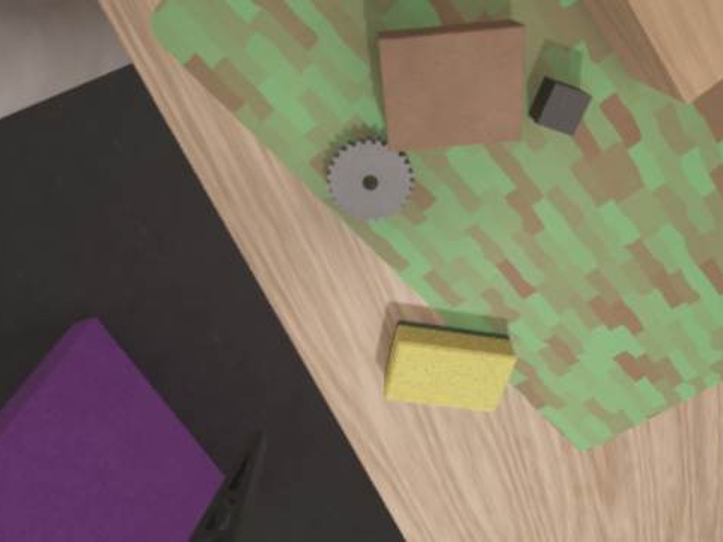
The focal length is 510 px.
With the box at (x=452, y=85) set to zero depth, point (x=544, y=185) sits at 2.5 in.
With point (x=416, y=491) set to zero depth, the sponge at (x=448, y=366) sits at -5.1 in.
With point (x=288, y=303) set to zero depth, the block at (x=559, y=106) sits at -4.3 in.
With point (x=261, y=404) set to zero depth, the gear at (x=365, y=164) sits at -52.5 in.
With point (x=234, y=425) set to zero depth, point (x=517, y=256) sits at -52.9 in.
